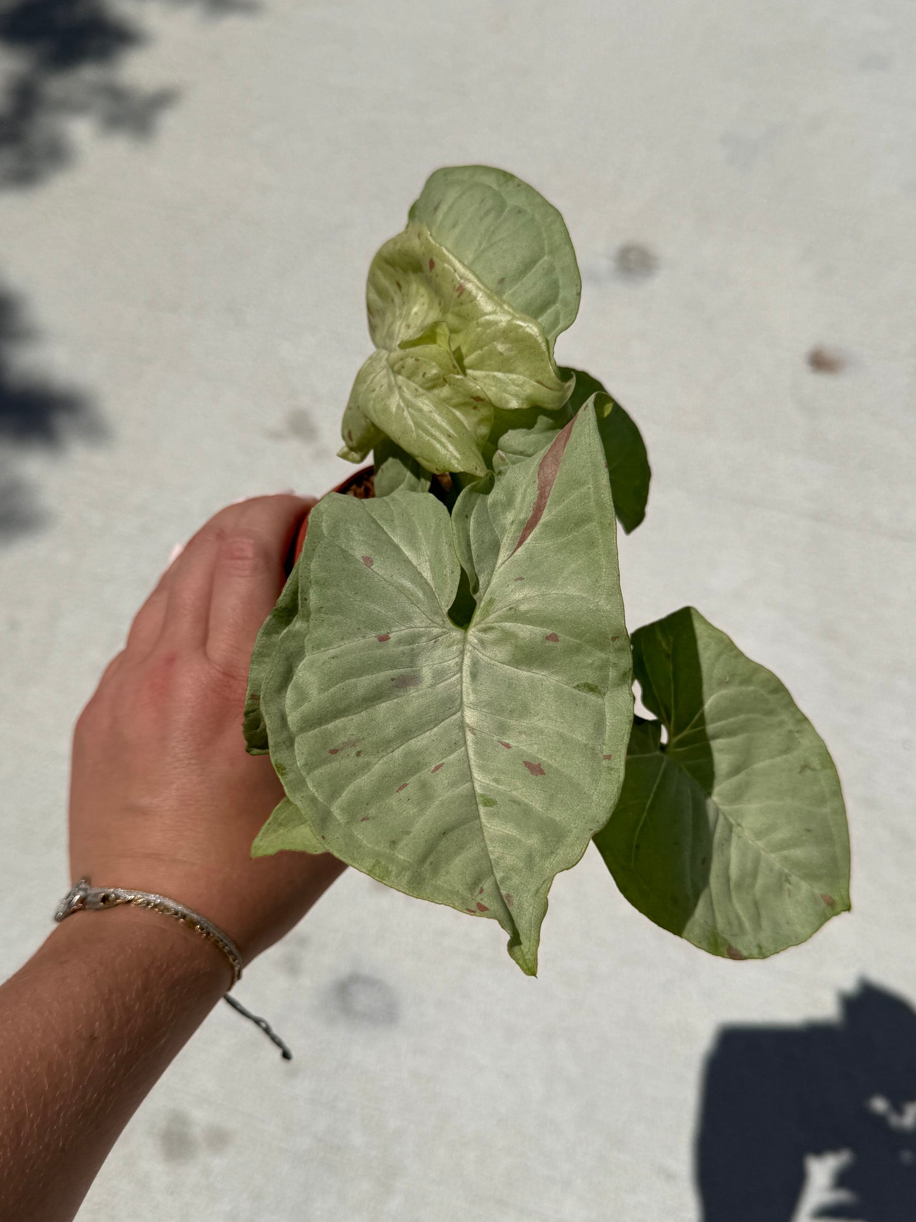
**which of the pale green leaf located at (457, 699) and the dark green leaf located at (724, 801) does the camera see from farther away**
the dark green leaf

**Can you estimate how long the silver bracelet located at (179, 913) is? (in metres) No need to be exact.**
0.07 m

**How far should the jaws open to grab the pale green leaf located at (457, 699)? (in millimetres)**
75 mm

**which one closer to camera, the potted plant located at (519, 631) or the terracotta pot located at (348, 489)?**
the potted plant

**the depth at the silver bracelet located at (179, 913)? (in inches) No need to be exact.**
17 in

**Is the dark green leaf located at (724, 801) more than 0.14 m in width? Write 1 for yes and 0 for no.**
0

